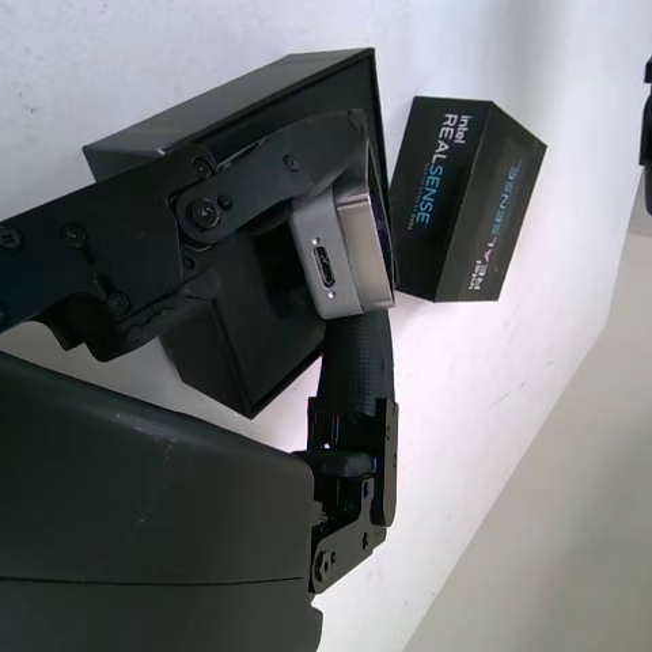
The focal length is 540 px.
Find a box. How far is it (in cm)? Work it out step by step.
Pixel: (467, 163)
Opposite edges: (429, 299), (486, 102)
Apparent size = sqrt((486 - 429)^2 + (299 - 102)^2) = 205 px
Physical size ≈ 9.0 cm
Distance from the camera = focal length * physical size / apparent size = 540 * 9.0 / 205 = 23.7 cm
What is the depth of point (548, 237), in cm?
48.7
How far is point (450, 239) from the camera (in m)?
0.25
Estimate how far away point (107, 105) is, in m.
0.14
